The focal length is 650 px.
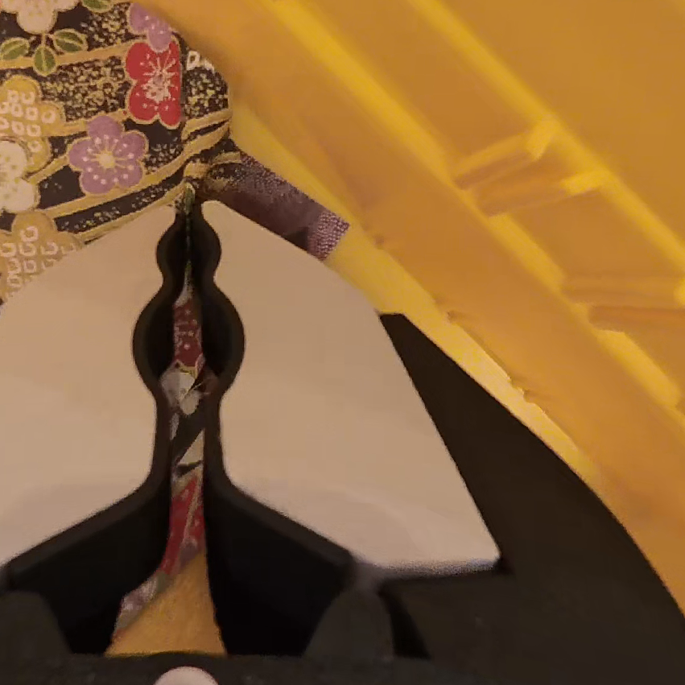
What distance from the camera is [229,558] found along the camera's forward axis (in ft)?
0.253

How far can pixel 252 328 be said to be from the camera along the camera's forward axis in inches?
3.62

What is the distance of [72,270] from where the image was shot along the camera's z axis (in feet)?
0.316

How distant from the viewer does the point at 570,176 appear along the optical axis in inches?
3.18

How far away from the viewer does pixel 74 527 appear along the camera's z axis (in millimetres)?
64

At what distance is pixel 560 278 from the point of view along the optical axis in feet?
0.344

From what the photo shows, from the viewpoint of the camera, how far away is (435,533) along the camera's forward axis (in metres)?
0.072

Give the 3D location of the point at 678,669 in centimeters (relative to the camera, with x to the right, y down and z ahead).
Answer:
(2.6, 2.7, 6.7)

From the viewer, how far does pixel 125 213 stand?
133 mm

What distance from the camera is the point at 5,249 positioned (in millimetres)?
130
